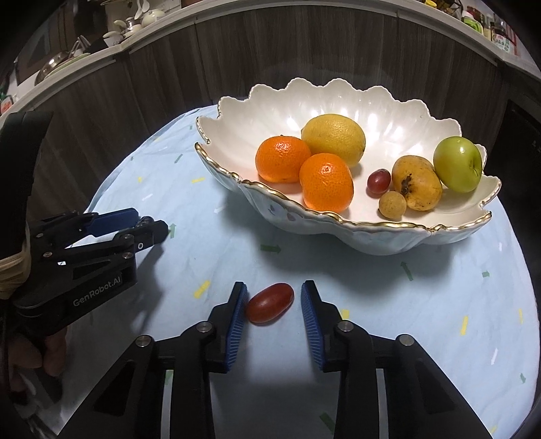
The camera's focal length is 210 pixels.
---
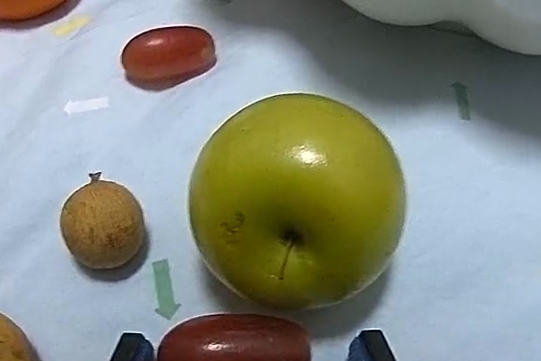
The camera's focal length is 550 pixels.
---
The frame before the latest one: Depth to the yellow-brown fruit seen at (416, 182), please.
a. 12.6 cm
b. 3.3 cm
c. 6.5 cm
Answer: a. 12.6 cm
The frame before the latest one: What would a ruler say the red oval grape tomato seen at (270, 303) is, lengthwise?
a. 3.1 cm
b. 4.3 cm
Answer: a. 3.1 cm
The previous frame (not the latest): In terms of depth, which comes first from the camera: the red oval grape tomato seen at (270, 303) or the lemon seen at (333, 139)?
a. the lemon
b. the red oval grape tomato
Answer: b. the red oval grape tomato
